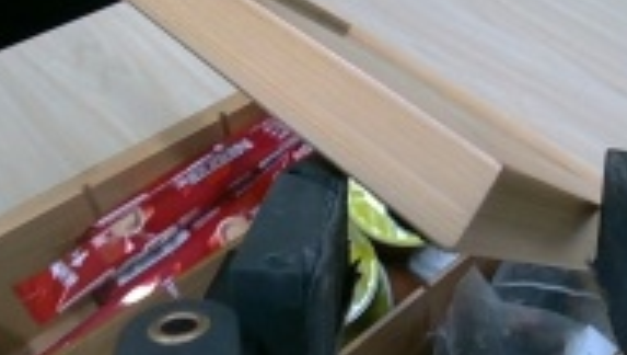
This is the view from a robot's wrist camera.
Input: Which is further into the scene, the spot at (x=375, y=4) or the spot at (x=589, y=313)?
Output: The spot at (x=375, y=4).
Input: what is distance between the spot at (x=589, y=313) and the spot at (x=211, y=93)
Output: 297 millimetres.
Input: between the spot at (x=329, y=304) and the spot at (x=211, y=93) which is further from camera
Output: The spot at (x=211, y=93).
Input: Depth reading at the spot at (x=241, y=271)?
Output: 73 millimetres.
